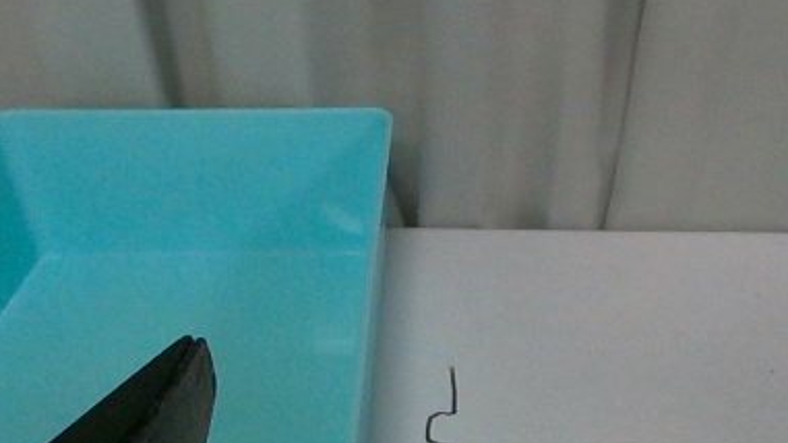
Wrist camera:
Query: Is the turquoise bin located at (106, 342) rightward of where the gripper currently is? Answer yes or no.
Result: no
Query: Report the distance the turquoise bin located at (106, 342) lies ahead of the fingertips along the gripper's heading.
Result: It's 27.7 cm.
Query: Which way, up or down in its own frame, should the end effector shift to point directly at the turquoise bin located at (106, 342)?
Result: It's down in the gripper's frame.
